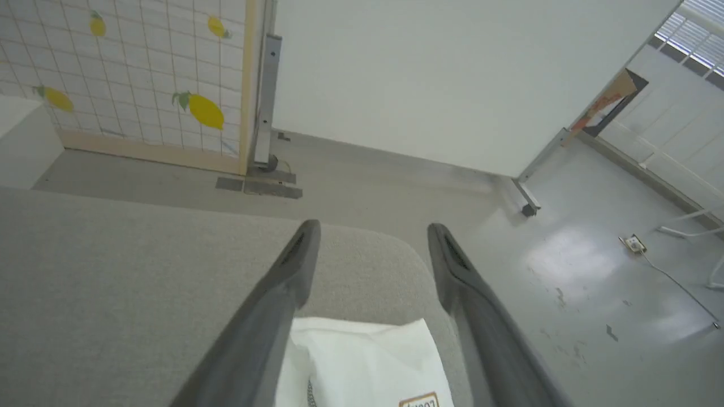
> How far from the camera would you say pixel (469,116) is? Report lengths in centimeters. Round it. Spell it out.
One hundred four centimetres.
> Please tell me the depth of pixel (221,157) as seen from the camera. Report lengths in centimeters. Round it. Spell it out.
Eighty-one centimetres.
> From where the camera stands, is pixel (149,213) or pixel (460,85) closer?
Pixel (149,213).
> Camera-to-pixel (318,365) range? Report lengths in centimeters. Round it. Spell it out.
Twenty-two centimetres.
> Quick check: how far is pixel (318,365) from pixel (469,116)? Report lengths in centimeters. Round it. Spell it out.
One hundred three centimetres.
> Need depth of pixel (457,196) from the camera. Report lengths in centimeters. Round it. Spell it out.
One hundred twenty centimetres.
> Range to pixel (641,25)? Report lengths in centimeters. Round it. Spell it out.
Eighty-six centimetres.
